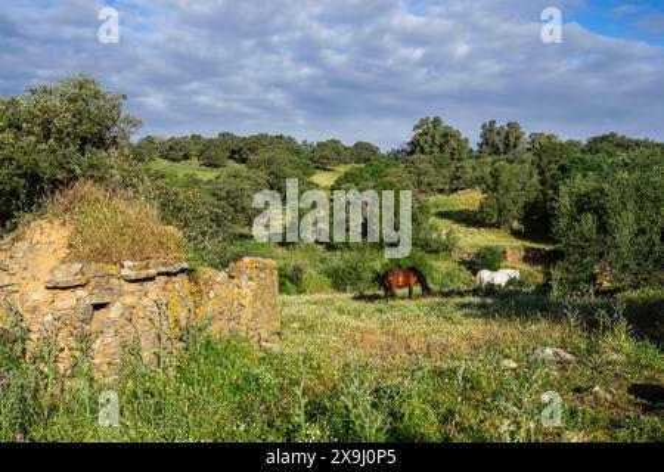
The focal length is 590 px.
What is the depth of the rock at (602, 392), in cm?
818.0
